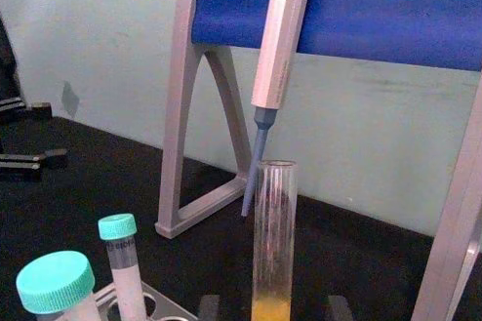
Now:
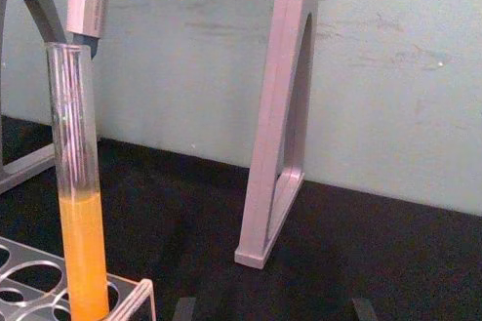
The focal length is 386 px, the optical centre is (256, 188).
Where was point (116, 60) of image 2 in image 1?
[281, 112]
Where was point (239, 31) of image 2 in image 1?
[415, 88]
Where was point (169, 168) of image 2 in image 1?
[325, 222]
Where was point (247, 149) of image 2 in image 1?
[411, 212]
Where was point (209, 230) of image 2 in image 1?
[369, 305]
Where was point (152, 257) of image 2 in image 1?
out of view
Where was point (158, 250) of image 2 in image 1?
out of view
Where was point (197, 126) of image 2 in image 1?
[357, 180]
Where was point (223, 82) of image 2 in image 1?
[391, 139]
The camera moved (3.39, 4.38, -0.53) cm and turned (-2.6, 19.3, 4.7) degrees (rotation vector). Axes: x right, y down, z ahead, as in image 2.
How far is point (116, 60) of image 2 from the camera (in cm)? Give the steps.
Same point in image 1: (281, 112)
Lens distortion: small
With the camera's turn undone = (281, 112) rotated by (2.6, -19.3, -4.7) degrees = (140, 94)
Disparity in y = 94 − 60 = 34 px
Pixels from centre = 94 − 188 = -94 px
Depth = (focal length × move down − pixels from centre × move ahead) ÷ disparity = (386 × 4.38 − (-94) × (-0.53)) ÷ 34 = (1690.68 − 49.82) ÷ 34 = 1640.86 ÷ 34 = 48.3 cm
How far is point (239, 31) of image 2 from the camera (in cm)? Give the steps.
Same point in image 1: (415, 88)
Lens distortion: small
With the camera's turn undone = (415, 88) rotated by (2.6, -19.3, -4.7) degrees = (269, 70)
Disparity in y = 70 − 31 = 39 px
Pixels from centre = 70 − 188 = -118 px
Depth = (focal length × move down − pixels from centre × move ahead) ÷ disparity = (386 × 4.38 − (-118) × (-0.53)) ÷ 39 = (1690.68 − 62.54) ÷ 39 = 1628.14 ÷ 39 = 41.7 cm
